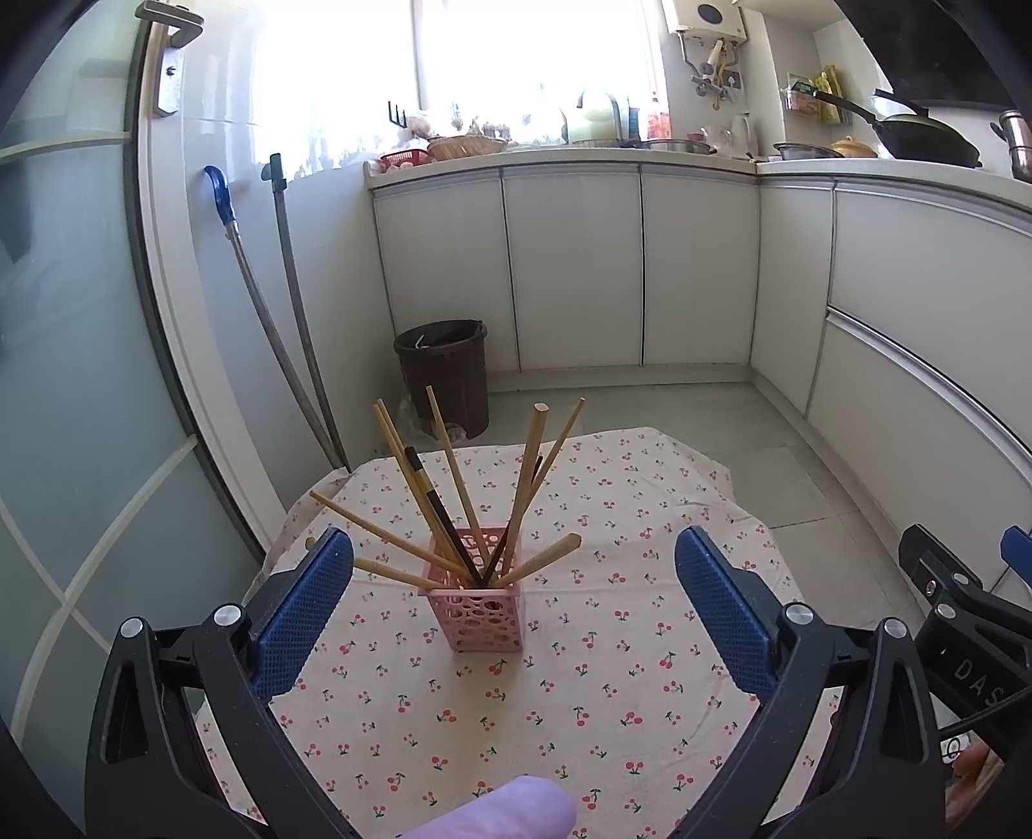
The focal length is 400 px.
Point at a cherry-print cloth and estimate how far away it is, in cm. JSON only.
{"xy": [618, 703], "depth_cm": 26.2}
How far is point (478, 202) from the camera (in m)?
1.038
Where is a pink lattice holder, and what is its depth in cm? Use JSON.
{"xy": [478, 619], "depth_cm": 29.0}
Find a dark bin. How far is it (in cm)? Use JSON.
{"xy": [442, 353], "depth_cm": 98.3}
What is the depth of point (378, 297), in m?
1.133
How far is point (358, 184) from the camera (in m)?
0.950
